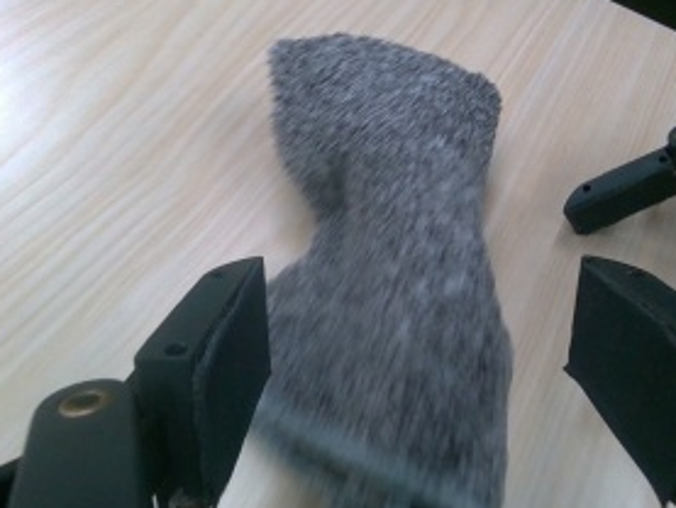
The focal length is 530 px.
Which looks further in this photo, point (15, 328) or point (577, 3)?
point (577, 3)

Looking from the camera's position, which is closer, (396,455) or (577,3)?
(396,455)

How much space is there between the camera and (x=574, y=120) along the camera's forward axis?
0.246 metres

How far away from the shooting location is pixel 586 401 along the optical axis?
0.175 m

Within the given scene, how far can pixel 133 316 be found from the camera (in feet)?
0.580

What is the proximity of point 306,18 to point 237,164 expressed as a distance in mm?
98

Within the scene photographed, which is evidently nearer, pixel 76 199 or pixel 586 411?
pixel 586 411

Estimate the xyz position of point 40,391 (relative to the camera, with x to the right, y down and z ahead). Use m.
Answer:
(-0.088, 0.041, 0.161)

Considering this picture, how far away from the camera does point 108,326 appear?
174 mm

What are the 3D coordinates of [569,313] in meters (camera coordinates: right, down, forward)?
(0.087, 0.022, 0.192)

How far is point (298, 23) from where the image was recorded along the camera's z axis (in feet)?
0.855

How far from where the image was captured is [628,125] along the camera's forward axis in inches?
9.79

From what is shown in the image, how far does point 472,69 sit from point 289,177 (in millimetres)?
113

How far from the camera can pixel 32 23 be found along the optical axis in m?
0.240

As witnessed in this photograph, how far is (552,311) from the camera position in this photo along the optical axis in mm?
192

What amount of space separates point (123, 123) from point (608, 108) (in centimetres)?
22.3

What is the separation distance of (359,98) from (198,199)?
71mm

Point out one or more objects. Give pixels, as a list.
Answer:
- sock (389, 286)
